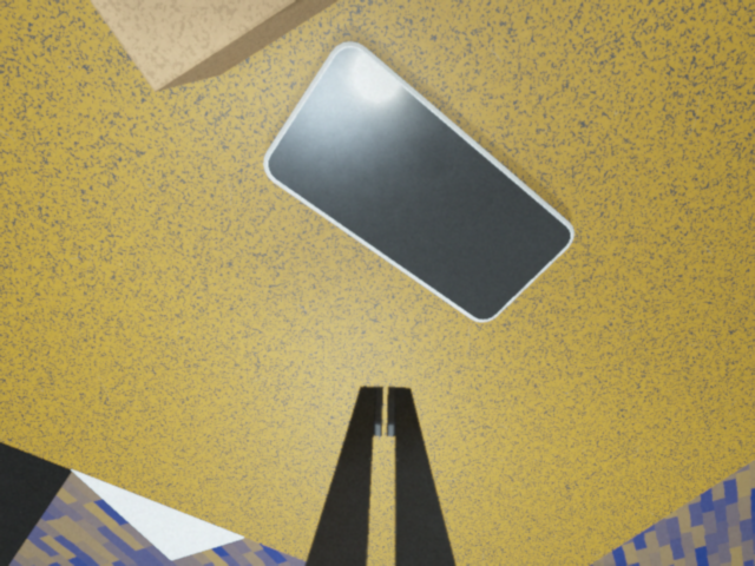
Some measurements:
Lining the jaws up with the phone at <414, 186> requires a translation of 1 centimeter right and 3 centimeters up.
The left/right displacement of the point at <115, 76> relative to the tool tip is 12 centimeters left.
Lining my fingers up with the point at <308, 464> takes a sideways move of 5 centimeters left.
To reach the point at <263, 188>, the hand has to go left.
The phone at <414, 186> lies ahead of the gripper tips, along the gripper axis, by 11 centimeters.
